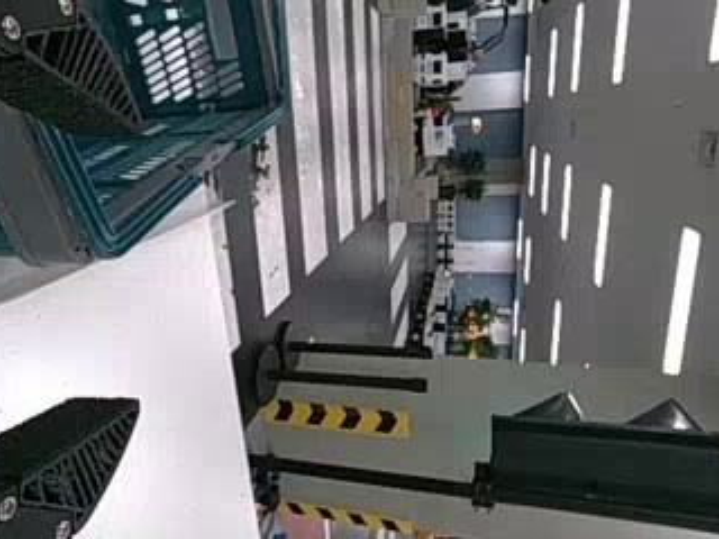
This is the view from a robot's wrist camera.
depth of the teal crate at pixel column 167, row 192
a: 1.4 feet
b: 0.9 feet
Answer: b
depth of pixel column 457, row 369
a: 10.1 feet
b: 4.9 feet
c: 20.9 feet
Answer: a
depth of pixel column 176, row 362
a: 1.8 feet
b: 2.9 feet
Answer: a
depth of pixel column 668, row 412
a: 12.3 feet
b: 5.9 feet
c: 25.5 feet
Answer: b
depth of pixel column 252, row 252
a: 5.7 feet
b: 8.3 feet
Answer: b
